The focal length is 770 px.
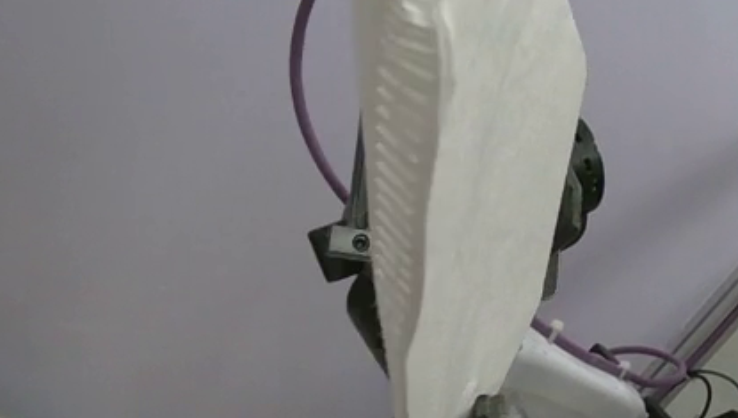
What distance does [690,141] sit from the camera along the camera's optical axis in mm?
709

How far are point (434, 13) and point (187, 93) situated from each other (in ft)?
2.15

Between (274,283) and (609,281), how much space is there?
0.33m

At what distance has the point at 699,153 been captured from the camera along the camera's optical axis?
0.71m

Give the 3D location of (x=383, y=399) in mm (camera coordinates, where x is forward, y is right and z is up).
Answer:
(801, 16, -200)

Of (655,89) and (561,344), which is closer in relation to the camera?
(561,344)

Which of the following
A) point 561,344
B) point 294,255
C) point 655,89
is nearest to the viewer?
point 561,344

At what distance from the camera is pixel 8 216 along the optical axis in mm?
757

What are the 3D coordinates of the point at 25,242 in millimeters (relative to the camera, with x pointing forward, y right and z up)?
(763, -309, -34)

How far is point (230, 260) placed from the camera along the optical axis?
0.76 m

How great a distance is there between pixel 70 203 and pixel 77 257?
0.166ft

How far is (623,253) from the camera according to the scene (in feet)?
2.42

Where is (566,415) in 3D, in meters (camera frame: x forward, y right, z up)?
(0.465, 0.125, -0.131)

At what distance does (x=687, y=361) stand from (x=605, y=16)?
1.174 ft

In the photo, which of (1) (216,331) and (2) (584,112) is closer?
(2) (584,112)

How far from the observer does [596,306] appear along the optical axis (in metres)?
0.75

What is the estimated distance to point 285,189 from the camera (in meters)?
0.75

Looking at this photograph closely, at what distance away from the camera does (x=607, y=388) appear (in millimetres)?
476

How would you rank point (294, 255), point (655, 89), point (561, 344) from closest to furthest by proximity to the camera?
point (561, 344) < point (655, 89) < point (294, 255)

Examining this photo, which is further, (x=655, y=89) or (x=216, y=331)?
(x=216, y=331)

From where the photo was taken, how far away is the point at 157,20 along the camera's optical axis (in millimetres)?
715

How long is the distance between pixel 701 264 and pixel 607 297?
0.10 metres

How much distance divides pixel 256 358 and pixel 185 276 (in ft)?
0.35
